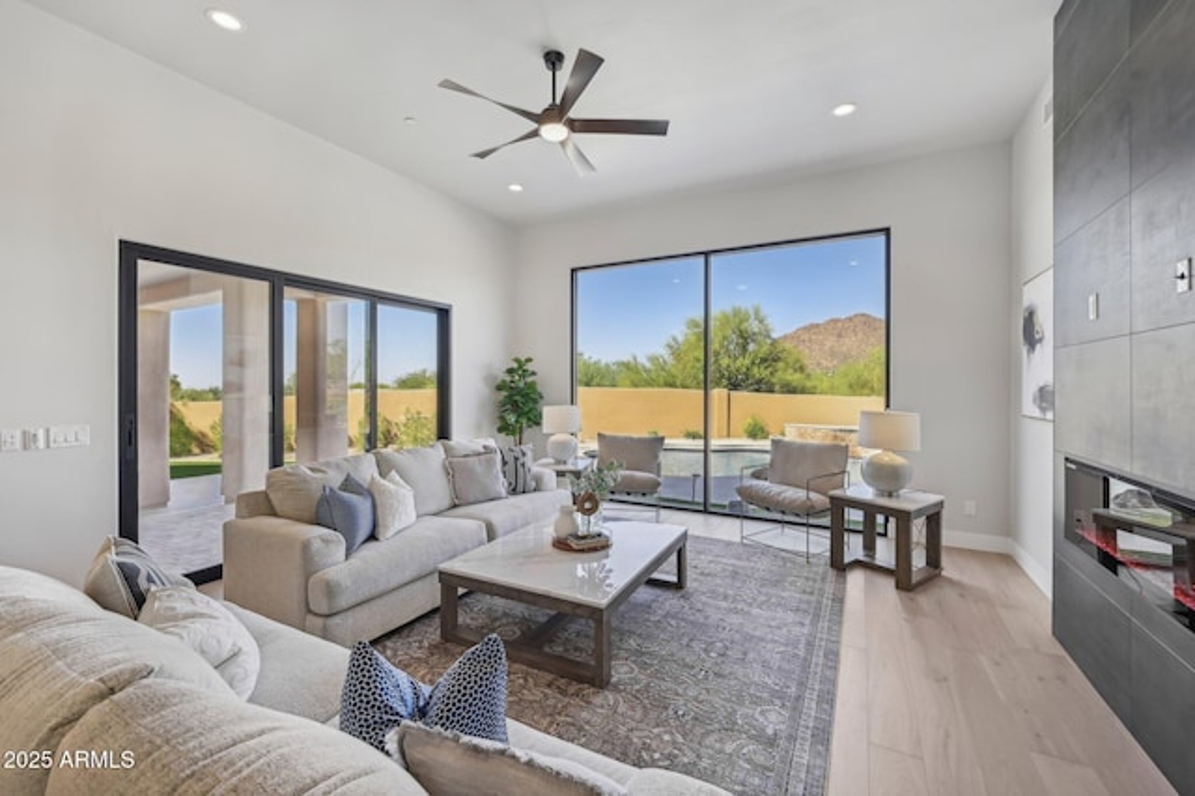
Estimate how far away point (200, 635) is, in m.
1.333
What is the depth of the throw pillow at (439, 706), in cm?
92.8
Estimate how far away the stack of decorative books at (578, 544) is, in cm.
286.1
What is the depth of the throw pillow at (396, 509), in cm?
300.4
